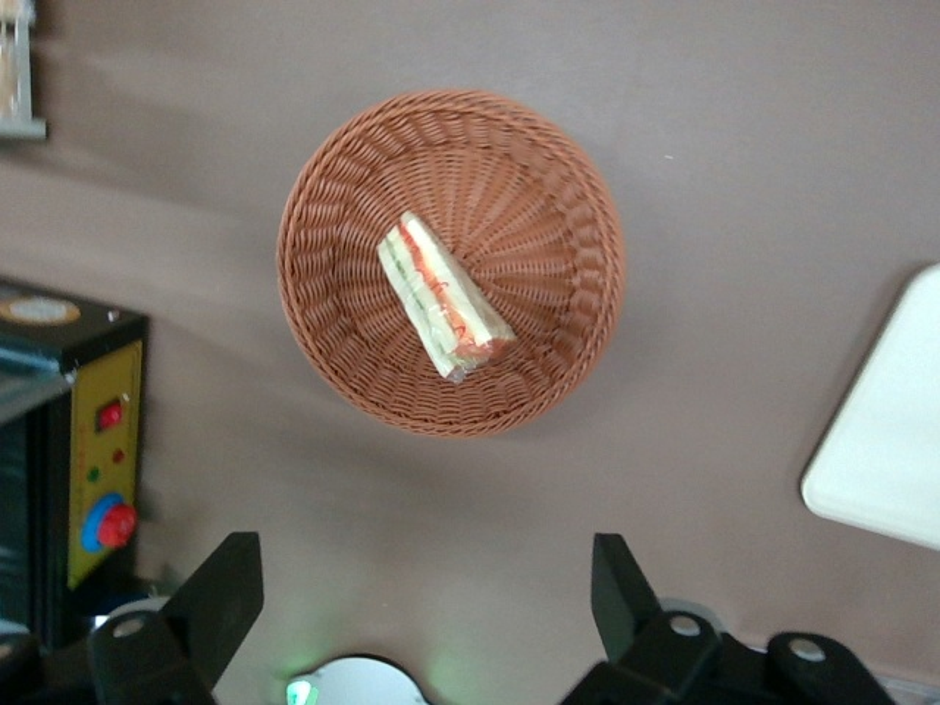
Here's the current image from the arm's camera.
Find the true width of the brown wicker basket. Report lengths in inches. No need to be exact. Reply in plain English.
The breadth of the brown wicker basket is about 11 inches.

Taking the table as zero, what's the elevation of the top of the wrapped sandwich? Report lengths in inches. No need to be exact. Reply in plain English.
Measured up from the table, the highest point of the wrapped sandwich is at 5 inches.

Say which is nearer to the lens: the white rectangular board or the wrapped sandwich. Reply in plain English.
Measured from the camera, the closer of the white rectangular board and the wrapped sandwich is the wrapped sandwich.

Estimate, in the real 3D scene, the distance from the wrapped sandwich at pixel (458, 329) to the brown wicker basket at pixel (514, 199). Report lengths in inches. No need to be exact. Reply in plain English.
Between the wrapped sandwich at pixel (458, 329) and the brown wicker basket at pixel (514, 199), the distance is 6 inches.

